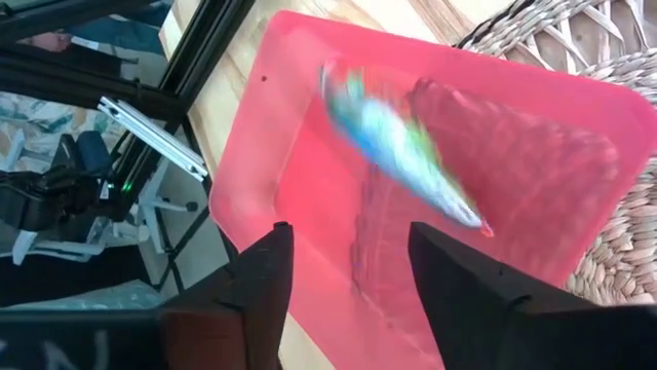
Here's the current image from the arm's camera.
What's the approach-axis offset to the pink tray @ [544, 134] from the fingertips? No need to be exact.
4in

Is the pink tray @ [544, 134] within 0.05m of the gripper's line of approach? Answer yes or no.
no

